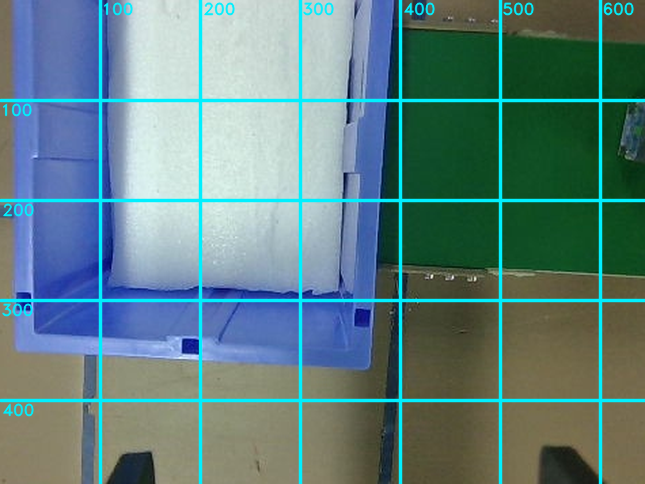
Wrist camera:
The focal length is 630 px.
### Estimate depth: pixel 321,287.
Pixel 321,287 appears at a camera distance of 45.4cm.

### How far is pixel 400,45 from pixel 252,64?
Measured point to point, pixel 400,45 and pixel 252,64 are 10.4cm apart.

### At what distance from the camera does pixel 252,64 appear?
Pixel 252,64 has a depth from the camera of 43.3cm.

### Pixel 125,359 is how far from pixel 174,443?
Pixel 174,443 and pixel 125,359 sit about 7.8cm from each other.

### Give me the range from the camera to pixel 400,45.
The photo places pixel 400,45 at a depth of 39.6cm.

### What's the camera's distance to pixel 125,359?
The distance from the camera to pixel 125,359 comes out to 48.8cm.

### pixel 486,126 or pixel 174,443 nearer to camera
When pixel 486,126 and pixel 174,443 are compared by distance to the camera, the closer is pixel 486,126.

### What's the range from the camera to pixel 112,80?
In this image, the depth of pixel 112,80 is roughly 43.1cm.

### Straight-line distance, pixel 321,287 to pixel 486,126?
In the real scene, pixel 321,287 and pixel 486,126 are separated by 15.7cm, point to point.

